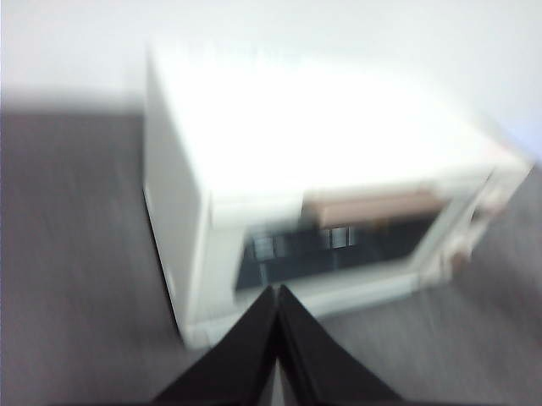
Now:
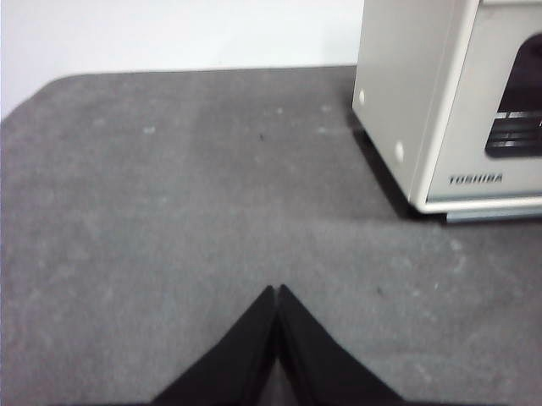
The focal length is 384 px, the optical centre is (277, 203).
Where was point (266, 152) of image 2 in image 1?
[49, 243]
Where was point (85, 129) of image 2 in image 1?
out of view
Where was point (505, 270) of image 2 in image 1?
hidden
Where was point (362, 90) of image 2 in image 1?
[150, 186]
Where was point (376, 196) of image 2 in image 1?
[156, 299]
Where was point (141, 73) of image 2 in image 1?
out of view
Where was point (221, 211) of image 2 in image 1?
out of view
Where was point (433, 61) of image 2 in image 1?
[184, 237]
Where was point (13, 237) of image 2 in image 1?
out of view
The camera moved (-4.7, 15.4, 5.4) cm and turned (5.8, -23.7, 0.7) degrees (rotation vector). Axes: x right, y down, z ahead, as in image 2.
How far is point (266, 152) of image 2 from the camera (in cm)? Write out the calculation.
In image 1: (49, 243)
Lens distortion: small
Without the rotation = (49, 243) rotated by (-5.8, 23.7, -0.7) degrees = (229, 277)
Disparity in y = 277 - 152 = 125 px
Pixels from centre = 277 - 203 = 74 px
Depth = (focal length * move down - pixels from centre * move ahead) / disparity = (384 * 15.4 - 74 * 5.4) / 125 = (5913.6 - 399.6) / 125 = 5514 / 125 = 44.1 cm
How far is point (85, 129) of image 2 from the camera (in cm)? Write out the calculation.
In image 1: out of view, so can't triangulate
Depth: about 49.6 cm
